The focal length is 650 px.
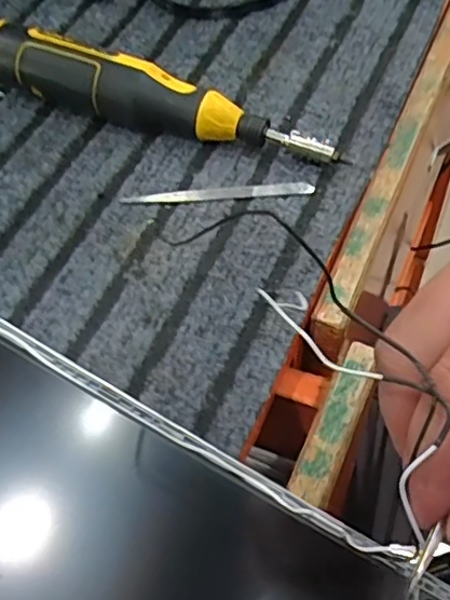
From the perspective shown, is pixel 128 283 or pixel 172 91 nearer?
pixel 128 283

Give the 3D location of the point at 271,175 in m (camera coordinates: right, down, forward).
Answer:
(0.026, -0.068, 0.362)

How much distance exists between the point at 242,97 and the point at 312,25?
8.4 cm

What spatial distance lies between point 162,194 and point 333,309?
116 millimetres

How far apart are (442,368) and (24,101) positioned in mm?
333

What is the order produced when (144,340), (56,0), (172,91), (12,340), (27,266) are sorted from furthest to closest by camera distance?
(56,0) > (172,91) > (27,266) > (144,340) > (12,340)

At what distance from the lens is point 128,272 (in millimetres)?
328

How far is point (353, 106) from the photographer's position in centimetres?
39.3

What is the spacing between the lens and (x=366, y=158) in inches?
14.42

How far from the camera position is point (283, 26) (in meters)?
0.444

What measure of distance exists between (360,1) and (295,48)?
67 mm

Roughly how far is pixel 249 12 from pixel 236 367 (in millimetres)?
277

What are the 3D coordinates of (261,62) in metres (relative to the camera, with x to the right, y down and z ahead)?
(0.024, -0.149, 0.423)

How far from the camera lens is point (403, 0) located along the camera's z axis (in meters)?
0.453

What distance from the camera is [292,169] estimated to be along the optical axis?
36.3 cm

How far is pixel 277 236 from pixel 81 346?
4.45 inches

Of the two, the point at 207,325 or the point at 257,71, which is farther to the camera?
the point at 257,71

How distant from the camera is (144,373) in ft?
0.959

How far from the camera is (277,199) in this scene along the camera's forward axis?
35.0cm

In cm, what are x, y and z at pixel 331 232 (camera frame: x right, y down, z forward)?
(5.5, -3.4, 33.7)

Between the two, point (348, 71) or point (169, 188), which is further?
point (348, 71)

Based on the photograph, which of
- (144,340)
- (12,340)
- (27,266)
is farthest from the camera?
(27,266)

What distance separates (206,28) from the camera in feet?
1.469
